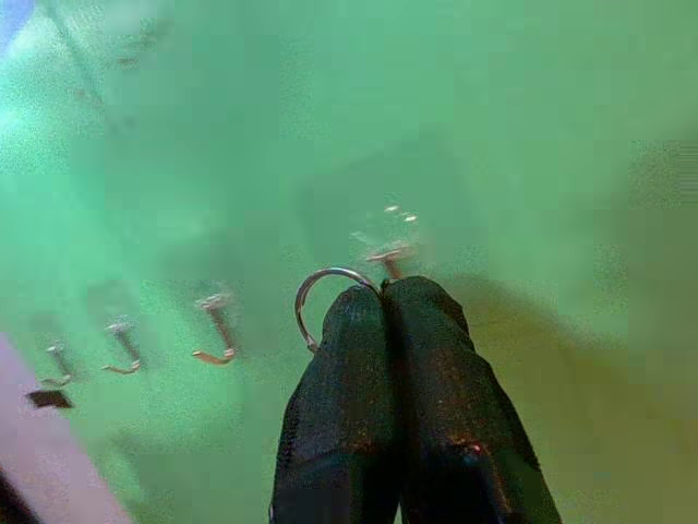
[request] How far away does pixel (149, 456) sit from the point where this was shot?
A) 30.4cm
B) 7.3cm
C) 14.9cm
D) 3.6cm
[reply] A
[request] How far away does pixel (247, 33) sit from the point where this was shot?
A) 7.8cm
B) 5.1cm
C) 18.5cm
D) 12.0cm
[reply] D
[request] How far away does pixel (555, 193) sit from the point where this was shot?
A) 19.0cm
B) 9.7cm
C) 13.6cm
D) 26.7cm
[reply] B
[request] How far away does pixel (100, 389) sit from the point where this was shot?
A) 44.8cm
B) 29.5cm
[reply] B
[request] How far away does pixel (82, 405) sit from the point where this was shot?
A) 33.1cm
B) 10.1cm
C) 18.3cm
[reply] A
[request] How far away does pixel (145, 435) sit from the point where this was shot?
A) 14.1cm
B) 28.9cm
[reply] B
